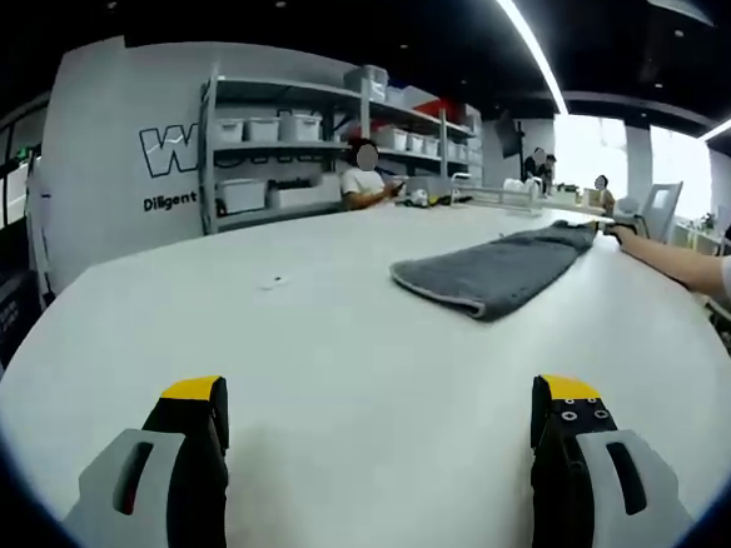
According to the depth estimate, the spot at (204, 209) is 6.7 ft from the camera.
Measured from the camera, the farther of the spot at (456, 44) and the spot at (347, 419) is the spot at (456, 44).
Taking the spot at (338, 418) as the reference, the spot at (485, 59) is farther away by 8.4 ft.
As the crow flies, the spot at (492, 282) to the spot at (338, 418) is 0.7 ft.
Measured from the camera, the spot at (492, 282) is 0.9 ft away.
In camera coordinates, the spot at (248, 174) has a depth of 7.5 ft.
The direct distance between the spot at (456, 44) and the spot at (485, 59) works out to 2.3 ft.
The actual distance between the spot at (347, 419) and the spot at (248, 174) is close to 8.7 ft.
